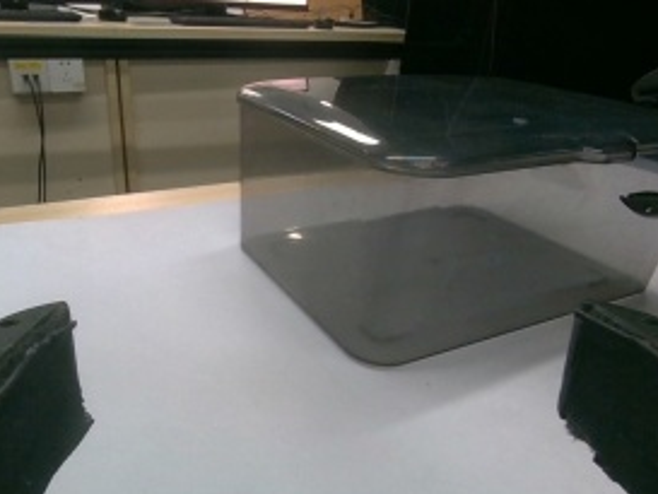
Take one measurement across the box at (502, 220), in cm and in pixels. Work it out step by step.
Real span ≈ 23.3 cm
Opposite edges: (242, 220), (651, 220)
Span in pixels = 651 - 242 = 409 px
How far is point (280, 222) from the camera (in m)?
0.293
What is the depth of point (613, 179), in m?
0.253
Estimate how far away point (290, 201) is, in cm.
27.9
